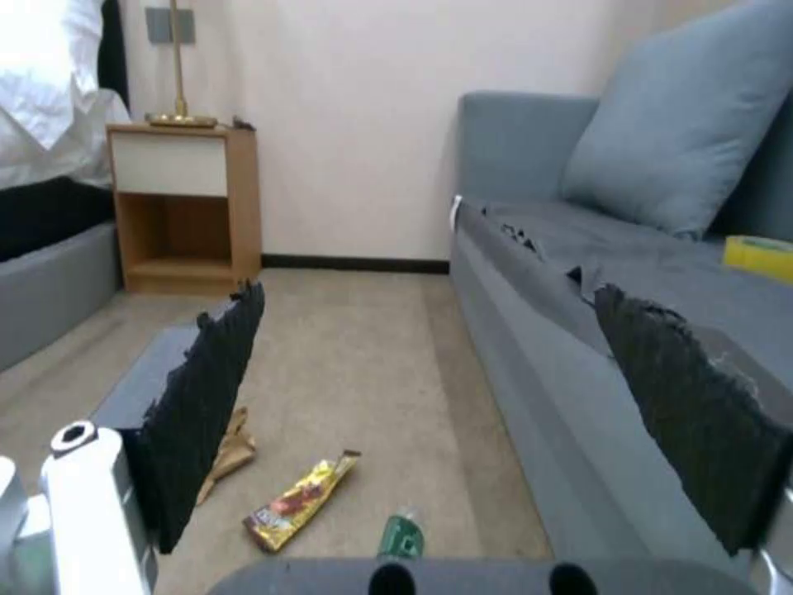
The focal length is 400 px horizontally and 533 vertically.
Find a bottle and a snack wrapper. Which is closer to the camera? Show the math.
Bottle: at (401, 535), depth ~ 56.5 cm
Snack wrapper: at (300, 501), depth ~ 68.0 cm
Compare the depths: 56.5 < 68.0
Answer: bottle
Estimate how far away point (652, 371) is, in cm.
9.8
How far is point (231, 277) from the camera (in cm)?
145.3
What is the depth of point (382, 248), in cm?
177.2
